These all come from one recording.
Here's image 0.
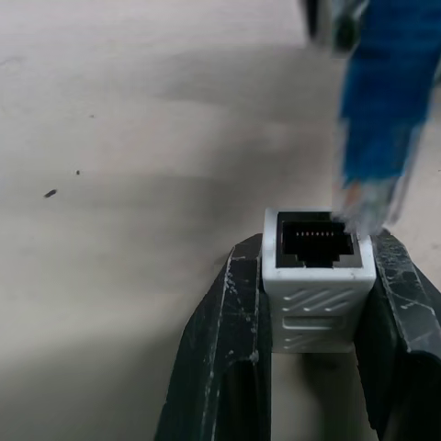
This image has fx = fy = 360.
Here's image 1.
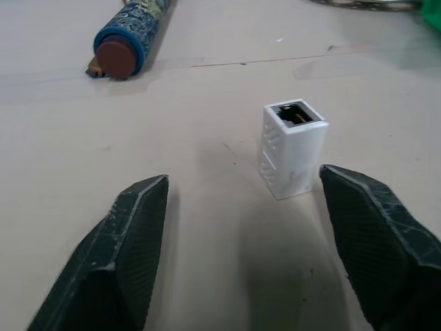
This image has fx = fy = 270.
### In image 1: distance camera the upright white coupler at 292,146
Approximately 0.096 metres.

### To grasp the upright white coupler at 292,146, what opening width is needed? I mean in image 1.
Approximately 0.023 metres.

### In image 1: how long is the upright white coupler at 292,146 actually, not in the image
Approximately 0.039 metres.

